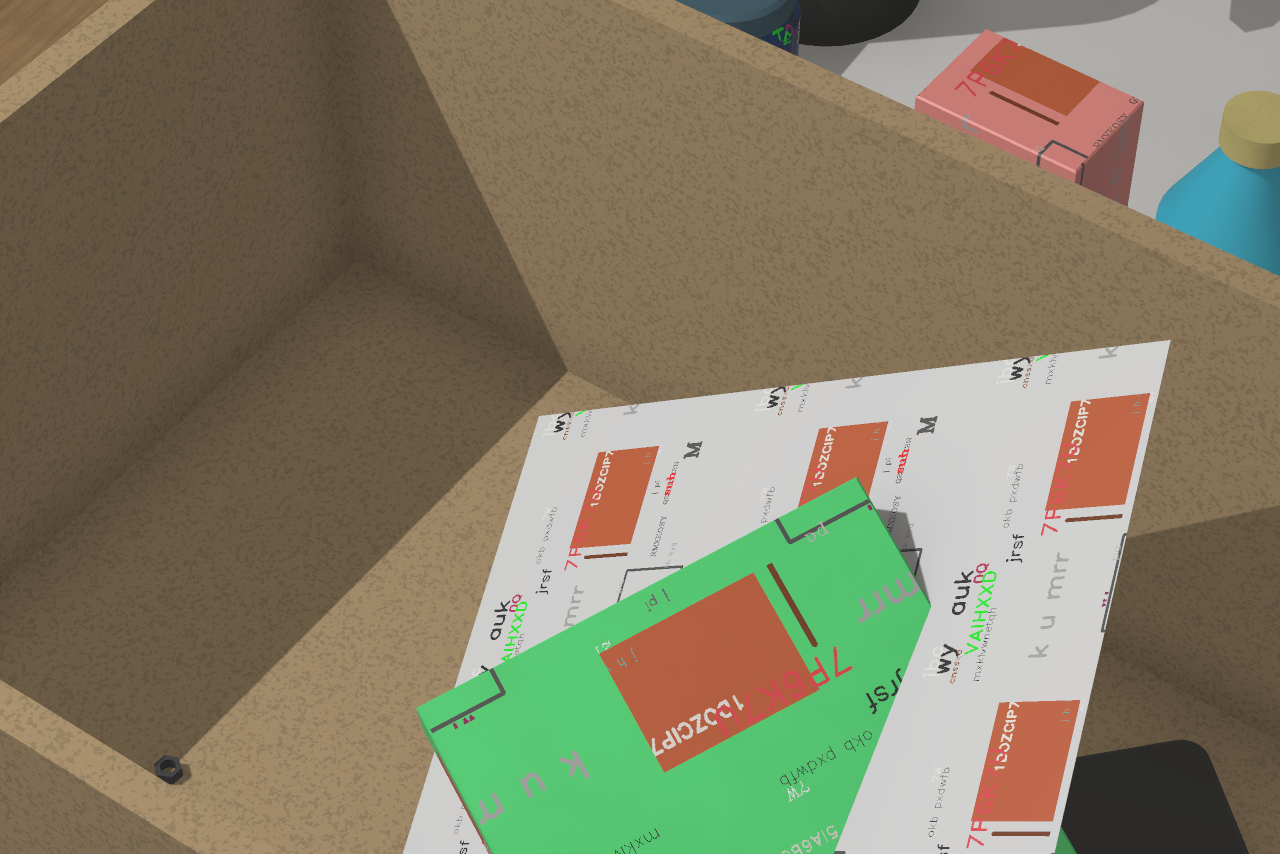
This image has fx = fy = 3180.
How far into the scene is the nut @ (168, 764), counting from the camera? [centimeters] Round it. Answer: 122 centimeters
How far back from the lens is pixel (164, 227)? [centimeters] Round it. Answer: 127 centimeters
distance camera pixel (60, 643)
[centimeters] Round it. Answer: 127 centimeters
Of pixel (955, 661) and pixel (437, 448), which is a longer way from the camera? Answer: pixel (437, 448)
how far away is pixel (890, 540) from the camera in this shot
[centimeters] Round it. Answer: 108 centimeters
What depth would a depth sensor at the camera report for pixel (6, 318)? [centimeters] Round it. Answer: 121 centimeters
please estimate depth for pixel (934, 343)
[centimeters] Round it. Answer: 121 centimeters
